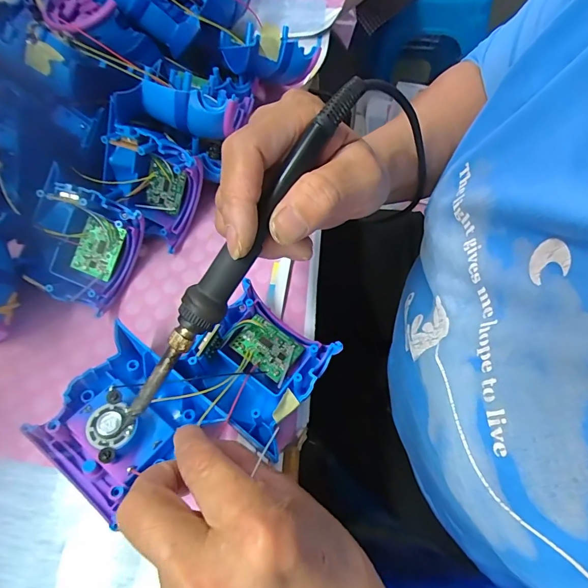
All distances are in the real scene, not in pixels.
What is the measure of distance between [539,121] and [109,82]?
285 mm

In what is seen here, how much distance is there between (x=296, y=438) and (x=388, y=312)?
231 millimetres

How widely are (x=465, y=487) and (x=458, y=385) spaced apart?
0.172 feet

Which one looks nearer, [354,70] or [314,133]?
[314,133]

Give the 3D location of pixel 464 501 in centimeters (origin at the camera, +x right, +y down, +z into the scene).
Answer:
(9.2, 11.2, 20.8)

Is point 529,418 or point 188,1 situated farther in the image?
point 188,1

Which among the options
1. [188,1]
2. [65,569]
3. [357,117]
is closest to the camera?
[65,569]

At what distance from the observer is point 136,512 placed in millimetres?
149

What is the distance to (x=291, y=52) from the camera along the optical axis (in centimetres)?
33.8

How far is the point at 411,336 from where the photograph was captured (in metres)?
0.29

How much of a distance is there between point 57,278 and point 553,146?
0.32 m

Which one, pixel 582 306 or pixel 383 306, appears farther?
pixel 383 306

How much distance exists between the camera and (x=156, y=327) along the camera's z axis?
292 millimetres

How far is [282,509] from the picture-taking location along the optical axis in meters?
0.15

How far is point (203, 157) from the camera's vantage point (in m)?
0.30

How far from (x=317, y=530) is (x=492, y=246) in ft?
0.57

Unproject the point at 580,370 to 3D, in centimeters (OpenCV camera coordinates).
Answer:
(11.5, 3.1, 15.5)

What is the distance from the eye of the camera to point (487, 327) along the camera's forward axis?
8.33 inches

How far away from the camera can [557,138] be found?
19.0 cm

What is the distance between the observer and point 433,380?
0.24 m

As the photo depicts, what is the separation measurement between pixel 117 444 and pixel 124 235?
0.15 metres

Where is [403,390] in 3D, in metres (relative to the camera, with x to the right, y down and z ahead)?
(0.086, 0.076, 0.306)

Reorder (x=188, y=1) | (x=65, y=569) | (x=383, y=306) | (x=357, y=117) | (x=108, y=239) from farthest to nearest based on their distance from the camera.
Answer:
(x=357, y=117)
(x=383, y=306)
(x=188, y=1)
(x=108, y=239)
(x=65, y=569)
